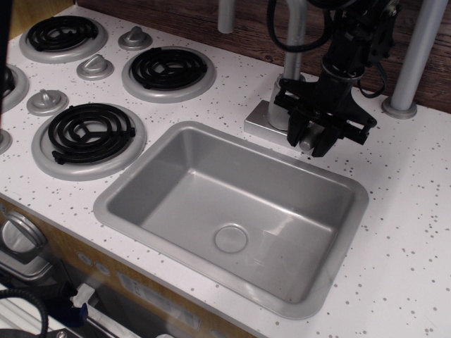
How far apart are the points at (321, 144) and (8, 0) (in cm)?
35.8
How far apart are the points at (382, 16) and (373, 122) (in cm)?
11.4
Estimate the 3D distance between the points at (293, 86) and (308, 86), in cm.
1.6
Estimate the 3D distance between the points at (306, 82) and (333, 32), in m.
0.069
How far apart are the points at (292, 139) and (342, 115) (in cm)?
6.5
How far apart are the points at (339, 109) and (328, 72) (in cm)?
5.0
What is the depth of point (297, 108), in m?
0.433
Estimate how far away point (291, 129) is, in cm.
45.2
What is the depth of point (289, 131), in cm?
45.5
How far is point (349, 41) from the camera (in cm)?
36.1
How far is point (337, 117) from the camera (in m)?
0.438
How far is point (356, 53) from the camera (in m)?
0.361
